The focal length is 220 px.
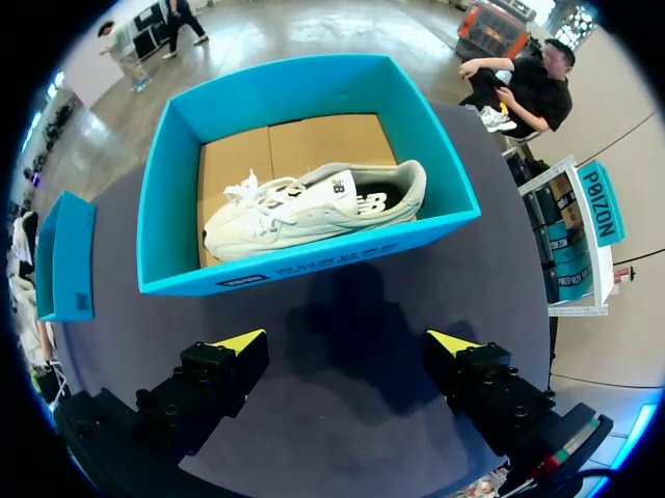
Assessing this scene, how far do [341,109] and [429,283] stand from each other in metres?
0.35

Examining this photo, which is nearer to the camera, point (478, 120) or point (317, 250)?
point (317, 250)

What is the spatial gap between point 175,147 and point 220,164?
0.10m

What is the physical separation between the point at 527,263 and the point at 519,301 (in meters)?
0.09

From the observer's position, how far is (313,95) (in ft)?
0.98

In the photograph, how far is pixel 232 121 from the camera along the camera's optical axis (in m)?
0.30

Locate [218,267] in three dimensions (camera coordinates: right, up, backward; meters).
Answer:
(-0.109, -0.010, -0.162)

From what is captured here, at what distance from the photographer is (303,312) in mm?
298

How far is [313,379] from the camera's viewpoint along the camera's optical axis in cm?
28.1

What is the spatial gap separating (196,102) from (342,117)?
26.6 cm

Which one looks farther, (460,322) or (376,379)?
(460,322)

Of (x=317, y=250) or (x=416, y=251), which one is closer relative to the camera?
(x=317, y=250)

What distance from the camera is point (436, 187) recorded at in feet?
0.85

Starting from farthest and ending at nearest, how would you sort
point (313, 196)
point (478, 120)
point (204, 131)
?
1. point (478, 120)
2. point (204, 131)
3. point (313, 196)

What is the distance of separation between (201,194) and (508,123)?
4.113 ft

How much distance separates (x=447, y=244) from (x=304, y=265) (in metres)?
0.24

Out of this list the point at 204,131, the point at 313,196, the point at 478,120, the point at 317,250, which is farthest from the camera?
the point at 478,120

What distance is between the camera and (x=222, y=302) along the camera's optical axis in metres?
0.29

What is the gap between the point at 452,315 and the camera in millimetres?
318

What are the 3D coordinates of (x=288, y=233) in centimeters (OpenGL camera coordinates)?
(-6.2, 2.2, -22.5)

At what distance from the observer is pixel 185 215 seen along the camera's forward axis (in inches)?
10.29

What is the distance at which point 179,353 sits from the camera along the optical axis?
26.0cm

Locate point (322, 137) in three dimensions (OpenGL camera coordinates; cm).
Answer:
(-4.3, 20.7, -34.3)
